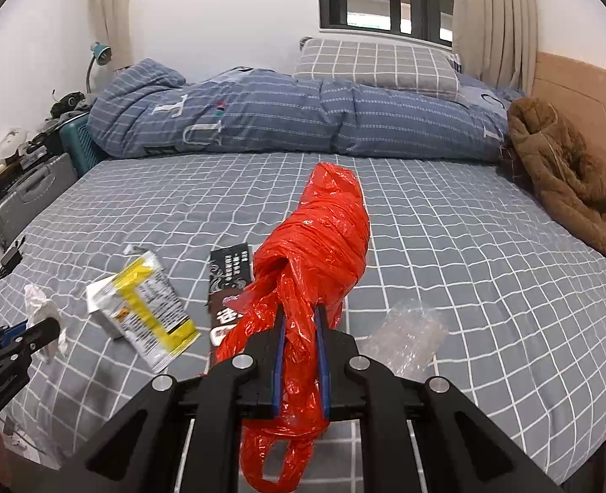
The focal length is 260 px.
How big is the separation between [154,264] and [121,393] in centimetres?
15.4

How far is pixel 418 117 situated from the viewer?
0.634 metres

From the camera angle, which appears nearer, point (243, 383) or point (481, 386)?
point (243, 383)

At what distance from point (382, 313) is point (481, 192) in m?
0.530

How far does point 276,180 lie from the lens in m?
0.594

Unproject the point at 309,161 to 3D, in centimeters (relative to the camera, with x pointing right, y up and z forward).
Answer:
(1.9, 23.5, 69.1)

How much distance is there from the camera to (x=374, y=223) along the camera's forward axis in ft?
1.444

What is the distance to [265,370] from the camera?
0.074 m

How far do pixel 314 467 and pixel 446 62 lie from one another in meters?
1.160

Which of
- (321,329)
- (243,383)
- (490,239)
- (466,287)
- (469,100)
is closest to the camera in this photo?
(243,383)

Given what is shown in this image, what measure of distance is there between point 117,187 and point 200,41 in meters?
0.830

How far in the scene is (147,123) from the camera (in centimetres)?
73.0

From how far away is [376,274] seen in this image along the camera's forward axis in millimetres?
336

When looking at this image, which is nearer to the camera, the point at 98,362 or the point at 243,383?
the point at 243,383

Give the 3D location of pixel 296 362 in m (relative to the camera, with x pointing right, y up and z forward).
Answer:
(-0.002, -0.044, 0.092)

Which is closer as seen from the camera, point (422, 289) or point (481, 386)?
point (481, 386)

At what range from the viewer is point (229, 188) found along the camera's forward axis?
567mm

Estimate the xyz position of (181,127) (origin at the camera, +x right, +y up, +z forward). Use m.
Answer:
(-0.395, 0.390, 0.714)

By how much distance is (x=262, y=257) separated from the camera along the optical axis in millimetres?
130

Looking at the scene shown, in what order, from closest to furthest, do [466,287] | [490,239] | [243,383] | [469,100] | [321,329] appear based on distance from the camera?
1. [243,383]
2. [321,329]
3. [466,287]
4. [490,239]
5. [469,100]

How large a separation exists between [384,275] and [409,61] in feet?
2.790

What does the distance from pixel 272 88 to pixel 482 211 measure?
64.8 cm

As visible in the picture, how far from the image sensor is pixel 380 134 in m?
0.668
